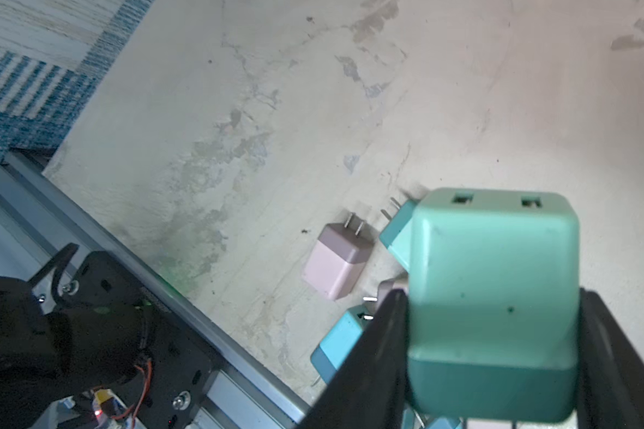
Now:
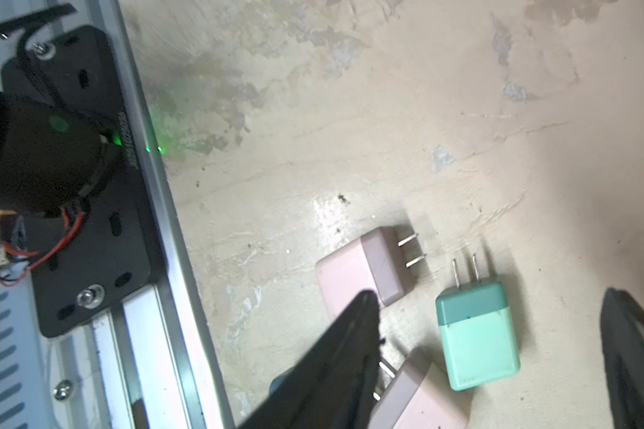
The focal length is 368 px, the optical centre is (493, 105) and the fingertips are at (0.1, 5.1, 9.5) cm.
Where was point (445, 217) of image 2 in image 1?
[371, 194]
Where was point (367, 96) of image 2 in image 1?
[286, 161]
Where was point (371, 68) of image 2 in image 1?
[280, 143]
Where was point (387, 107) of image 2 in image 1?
[302, 158]
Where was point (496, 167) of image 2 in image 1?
[385, 141]
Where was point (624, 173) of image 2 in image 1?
[460, 87]
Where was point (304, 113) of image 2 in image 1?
[254, 201]
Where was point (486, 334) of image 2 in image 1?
[414, 233]
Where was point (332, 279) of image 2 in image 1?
[316, 274]
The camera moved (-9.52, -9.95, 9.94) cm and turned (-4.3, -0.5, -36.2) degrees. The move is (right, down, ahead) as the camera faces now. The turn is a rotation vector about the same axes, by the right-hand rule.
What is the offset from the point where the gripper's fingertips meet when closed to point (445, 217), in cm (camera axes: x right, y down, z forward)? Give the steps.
In image 1: (371, 194)
Lens distortion: small
Corrected for the turn = (371, 194) rotated by (4.3, 0.5, 36.2) degrees = (355, 80)
Disparity in y = 80 − 217 = -137 px
Pixels from centre = 80 − 105 = -25 px
Depth = (focal length × move down − pixels from centre × move ahead) ÷ disparity = (368 × (-9.95) − (-25) × 9.94) ÷ (-137) = (-3661.6 − (-248.5)) ÷ (-137) = -3413.1 ÷ (-137) = 24.9 cm
Right of the camera ≈ -3.3 cm
Down from the camera ≈ 7.1 cm
Offset = (right, down, depth) − fingertips = (-3.3, 7.1, 24.9) − (0.1, 5.1, 9.5) = (-3.4, 2.0, 15.4) cm
Would the fingertips close on that exact spot? no
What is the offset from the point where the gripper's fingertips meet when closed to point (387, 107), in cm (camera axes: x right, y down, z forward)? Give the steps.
In image 1: (302, 158)
Lens distortion: small
Corrected for the turn = (302, 158) rotated by (4.3, 0.5, 36.2) degrees = (319, 10)
Disparity in y = 10 − 107 = -97 px
Pixels from centre = 10 − 105 = -95 px
Depth = (focal length × move down − pixels from centre × move ahead) ÷ disparity = (368 × (-9.95) − (-95) × 9.94) ÷ (-97) = (-3661.6 − (-944.3)) ÷ (-97) = -2717.3 ÷ (-97) = 28.0 cm
Right of the camera = (x − centre x) × depth ÷ focal length = (387 − 493) × 28.0 ÷ 368 = -8.1 cm
Down from the camera = (y − centre y) × depth ÷ focal length = (107 − 105) × 28.0 ÷ 368 = 0.2 cm
Offset = (right, down, depth) − fingertips = (-8.1, 0.2, 28.0) − (0.1, 5.1, 9.5) = (-8.2, -4.9, 18.5) cm
Would the fingertips close on that exact spot? no
